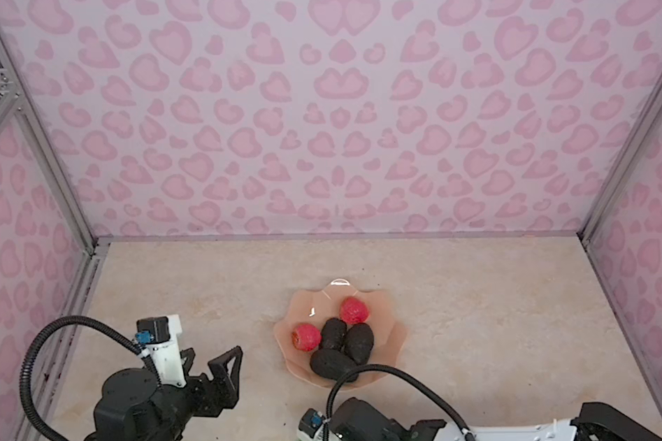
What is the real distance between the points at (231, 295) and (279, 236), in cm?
21.0
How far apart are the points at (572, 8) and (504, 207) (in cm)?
43.7
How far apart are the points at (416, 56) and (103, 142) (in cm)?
64.4
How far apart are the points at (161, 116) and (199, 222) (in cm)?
28.2
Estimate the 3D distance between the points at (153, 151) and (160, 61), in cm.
20.0
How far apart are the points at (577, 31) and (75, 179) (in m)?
1.02
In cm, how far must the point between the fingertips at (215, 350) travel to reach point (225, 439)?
24.6
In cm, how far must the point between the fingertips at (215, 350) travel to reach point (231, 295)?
38.5
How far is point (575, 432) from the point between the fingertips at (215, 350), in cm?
46.8
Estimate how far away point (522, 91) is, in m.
1.00
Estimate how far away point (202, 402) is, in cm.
66.3
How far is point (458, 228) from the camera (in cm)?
126.1
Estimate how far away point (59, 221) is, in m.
1.17
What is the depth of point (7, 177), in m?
0.97
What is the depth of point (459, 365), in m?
1.02
